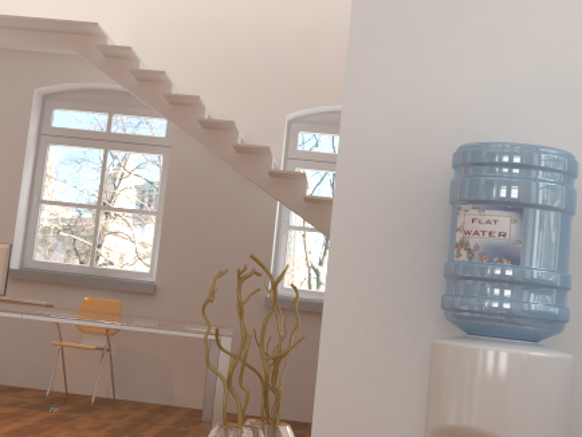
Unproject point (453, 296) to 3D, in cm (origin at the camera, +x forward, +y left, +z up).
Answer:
(358, -48, -23)

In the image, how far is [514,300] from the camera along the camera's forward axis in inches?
137

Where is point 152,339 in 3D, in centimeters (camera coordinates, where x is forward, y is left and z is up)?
(1036, 120, -104)

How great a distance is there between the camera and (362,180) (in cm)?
397

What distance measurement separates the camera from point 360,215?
3963mm

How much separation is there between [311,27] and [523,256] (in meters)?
7.26

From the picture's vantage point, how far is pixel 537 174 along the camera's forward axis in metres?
3.52

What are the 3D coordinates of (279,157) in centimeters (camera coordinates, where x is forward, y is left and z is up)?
(1044, 10, 54)

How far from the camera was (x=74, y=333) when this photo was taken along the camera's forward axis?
10.4m

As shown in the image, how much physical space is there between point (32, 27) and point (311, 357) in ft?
12.0

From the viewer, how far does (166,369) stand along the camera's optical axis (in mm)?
10334

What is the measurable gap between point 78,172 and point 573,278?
30.5ft

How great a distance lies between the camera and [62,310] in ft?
27.1

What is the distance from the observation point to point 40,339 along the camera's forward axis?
10.4 m

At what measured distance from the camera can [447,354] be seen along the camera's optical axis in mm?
3548

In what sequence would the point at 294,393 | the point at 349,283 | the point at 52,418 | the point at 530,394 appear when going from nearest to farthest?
the point at 530,394 < the point at 349,283 < the point at 52,418 < the point at 294,393

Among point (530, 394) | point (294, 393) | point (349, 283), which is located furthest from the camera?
point (294, 393)

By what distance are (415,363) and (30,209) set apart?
7488 millimetres

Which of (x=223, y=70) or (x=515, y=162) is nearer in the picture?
(x=515, y=162)

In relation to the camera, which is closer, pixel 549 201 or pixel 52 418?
pixel 549 201

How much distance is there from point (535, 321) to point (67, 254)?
31.4 ft

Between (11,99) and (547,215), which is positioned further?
(11,99)

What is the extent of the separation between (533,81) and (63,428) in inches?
192
